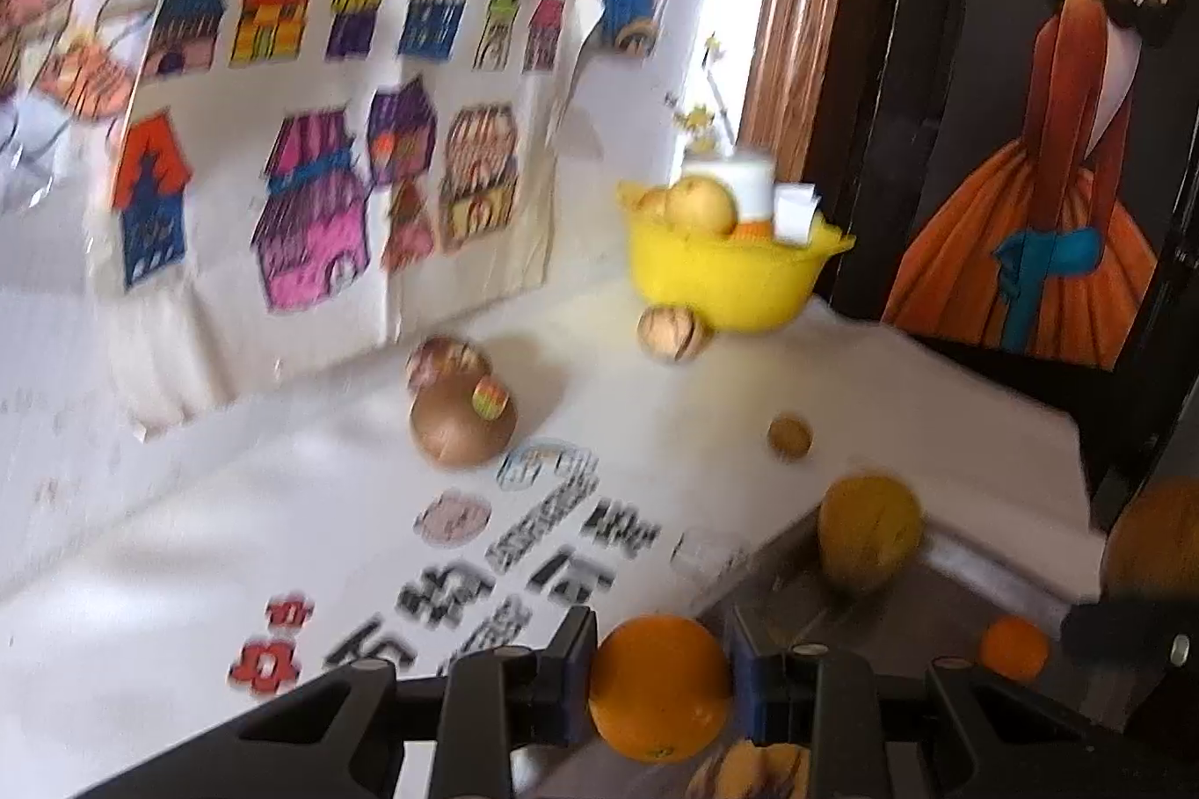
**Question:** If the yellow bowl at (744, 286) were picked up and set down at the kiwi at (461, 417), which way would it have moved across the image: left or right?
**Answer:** left

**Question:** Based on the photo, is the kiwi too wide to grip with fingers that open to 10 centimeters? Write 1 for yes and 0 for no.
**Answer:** 0

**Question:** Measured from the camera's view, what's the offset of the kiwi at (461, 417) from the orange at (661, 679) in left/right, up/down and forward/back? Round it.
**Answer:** 10 centimeters left / 7 centimeters up / 20 centimeters forward

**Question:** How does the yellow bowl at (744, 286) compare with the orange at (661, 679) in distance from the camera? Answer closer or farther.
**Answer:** farther

